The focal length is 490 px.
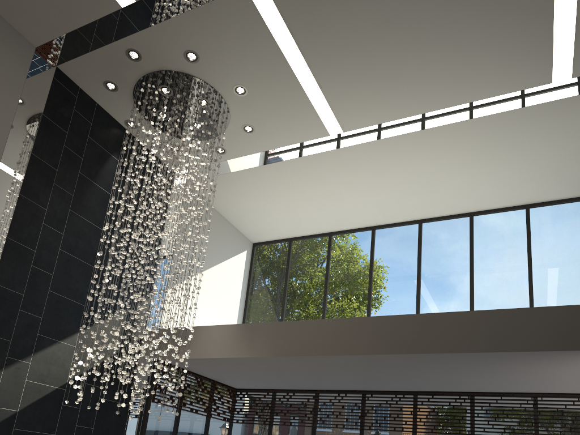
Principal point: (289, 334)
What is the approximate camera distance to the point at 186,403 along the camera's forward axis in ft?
26.3

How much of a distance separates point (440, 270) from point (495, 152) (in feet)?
6.88

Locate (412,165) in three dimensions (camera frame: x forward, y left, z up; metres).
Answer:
(7.34, -1.84, 2.55)

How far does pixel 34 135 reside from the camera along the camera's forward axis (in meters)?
5.85

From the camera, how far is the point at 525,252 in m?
7.81

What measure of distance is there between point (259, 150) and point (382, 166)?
6.20ft

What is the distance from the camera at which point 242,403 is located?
365 inches

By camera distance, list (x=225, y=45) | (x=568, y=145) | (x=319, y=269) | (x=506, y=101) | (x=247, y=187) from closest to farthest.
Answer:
(x=225, y=45) → (x=506, y=101) → (x=568, y=145) → (x=247, y=187) → (x=319, y=269)

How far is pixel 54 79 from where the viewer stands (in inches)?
241

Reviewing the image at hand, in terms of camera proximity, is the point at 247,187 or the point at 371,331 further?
the point at 247,187

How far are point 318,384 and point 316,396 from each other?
1.91 feet

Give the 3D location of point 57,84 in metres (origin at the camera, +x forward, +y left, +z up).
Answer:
(6.17, 2.94, 3.16)

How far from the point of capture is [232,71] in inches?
235

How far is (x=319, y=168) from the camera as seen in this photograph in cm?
765

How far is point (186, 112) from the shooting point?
597 centimetres

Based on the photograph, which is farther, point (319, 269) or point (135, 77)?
point (319, 269)

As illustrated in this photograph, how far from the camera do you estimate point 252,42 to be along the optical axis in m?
5.54

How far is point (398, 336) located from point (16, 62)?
217 inches

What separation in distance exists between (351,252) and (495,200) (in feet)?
8.56

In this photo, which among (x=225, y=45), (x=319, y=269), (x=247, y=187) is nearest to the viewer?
(x=225, y=45)

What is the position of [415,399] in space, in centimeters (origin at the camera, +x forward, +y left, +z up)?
(787, -202, -104)

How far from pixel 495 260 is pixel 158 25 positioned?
5898mm

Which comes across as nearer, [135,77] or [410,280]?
[135,77]
